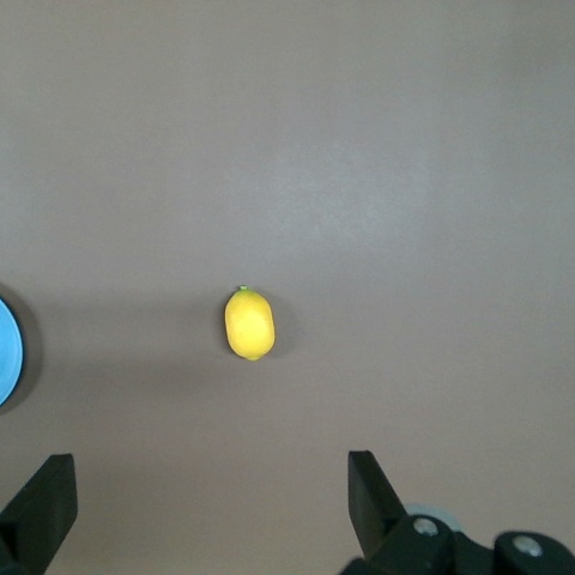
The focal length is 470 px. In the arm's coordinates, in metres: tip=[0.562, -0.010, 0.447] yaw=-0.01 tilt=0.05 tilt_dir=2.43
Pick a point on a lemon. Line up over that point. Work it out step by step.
Lemon: pixel (249, 326)
Spot straight below the gripper: (244, 312)
Offset right in the picture ~ 0.006 m
Offset up in the picture ~ -0.016 m
Picture right, in the arm's axes = (cos(yaw), sin(yaw)) = (cos(-0.01), sin(-0.01)) = (1.000, -0.010)
Picture up, in the arm's axes = (-sin(yaw), cos(yaw)) = (0.010, 1.000)
Move = offset right * picture right + offset up * picture up = 0.006 * (1.000, -0.010) + (-0.016) * (0.010, 1.000) = (0.006, -0.016) m
Goal = tip + move = (0.562, -0.010) + (0.006, -0.016) = (0.568, -0.026) m
Length of the move = sqrt(0.006**2 + (-0.016)**2) = 0.017 m
Lined up before the move (within 0.02 m)? 0.017 < 0.02, so yes
